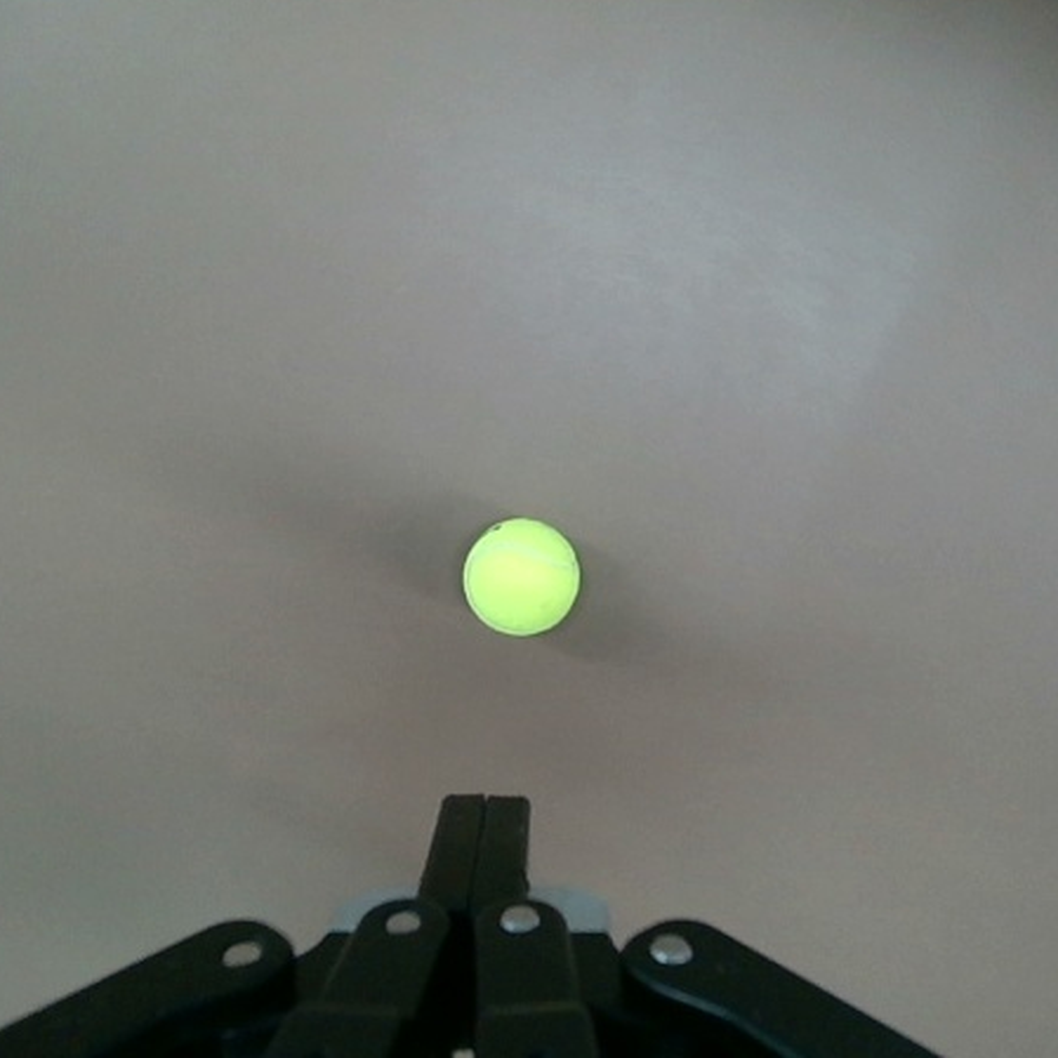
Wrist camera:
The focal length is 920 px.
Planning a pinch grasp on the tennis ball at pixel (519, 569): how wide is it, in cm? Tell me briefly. I'd estimate 6.2 centimeters.
